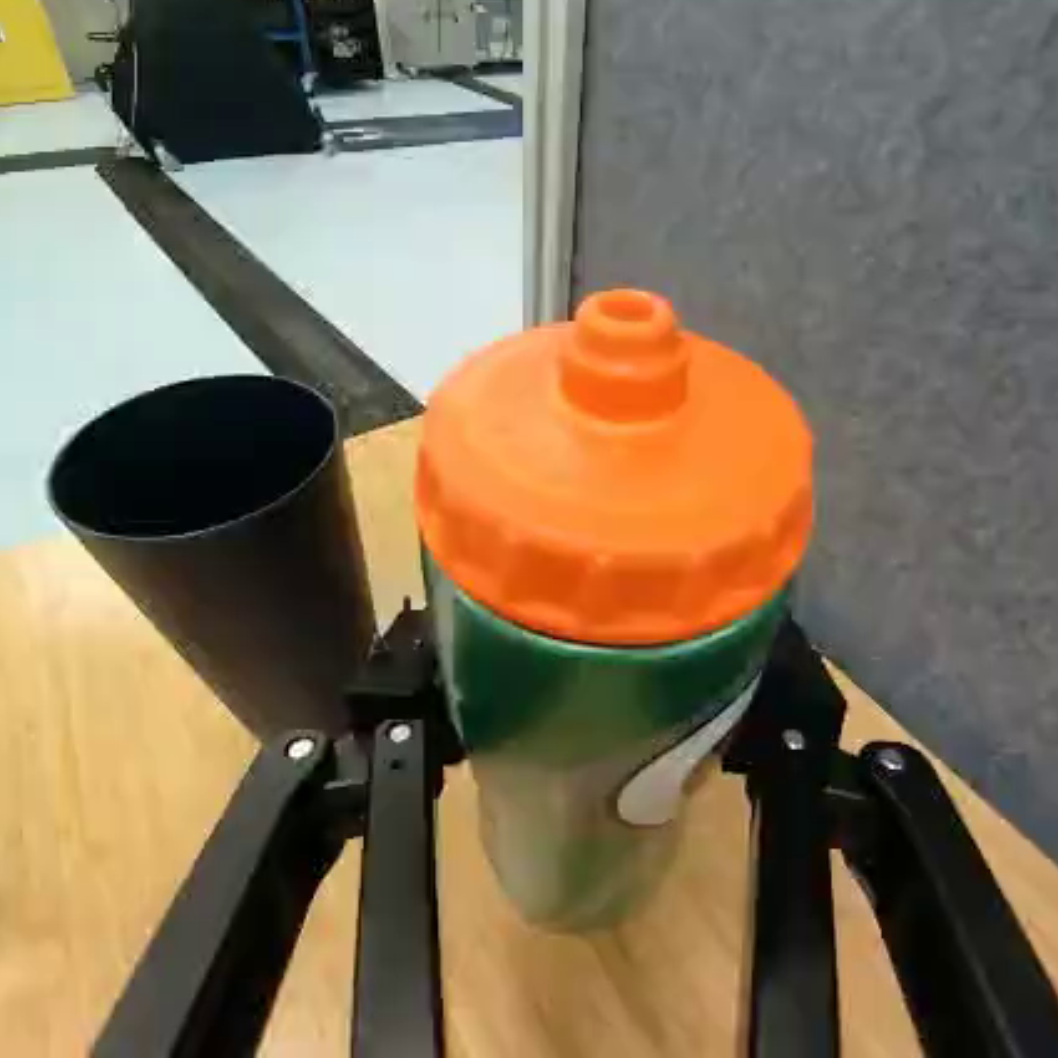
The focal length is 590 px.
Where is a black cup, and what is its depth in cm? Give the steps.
Pixel: (237, 571)
Opposite edges: (157, 627), (342, 460)
Apparent span = √((342 - 157)² + (627 - 460)²) = 249 px
Real span ≈ 8.7 cm
Distance = focal length · real span / apparent span = 590 · 8.7 / 249 = 20.6 cm
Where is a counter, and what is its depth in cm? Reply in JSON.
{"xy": [51, 763], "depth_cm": 28.1}
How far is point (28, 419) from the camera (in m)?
1.559
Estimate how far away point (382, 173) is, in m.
3.257
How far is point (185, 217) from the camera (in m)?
2.635
